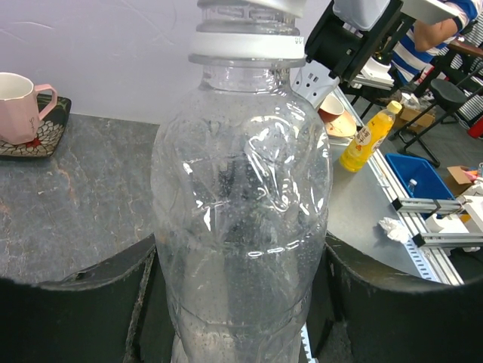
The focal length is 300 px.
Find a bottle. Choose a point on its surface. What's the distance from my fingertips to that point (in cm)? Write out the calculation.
Where the fingertips would meet: pixel (242, 219), depth ≈ 14.9 cm
Bottle: pixel (373, 134), depth ≈ 75.1 cm
Ahead = object depth − fingertip depth = 75.1 − 14.9 = 60.2 cm
Right of the fingertips ≈ 32.6 cm
Down from the fingertips ≈ -14.1 cm
Distance = √(ahead² + right² + down²) = √(60.2² + 32.6² + (-14.1)²) = 69.9 cm
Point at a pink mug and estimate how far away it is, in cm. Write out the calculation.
Pixel: (20, 117)
Edge pixels: (28, 79), (28, 141)
Size in pixels = 141 − 79 = 62 px
True size ≈ 11.6 cm
Distance from the camera = focal length × true size / size in pixels = 300 × 11.6 / 62 = 56.1 cm
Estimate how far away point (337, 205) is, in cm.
74.7
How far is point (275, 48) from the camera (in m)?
0.070
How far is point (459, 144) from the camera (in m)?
3.082
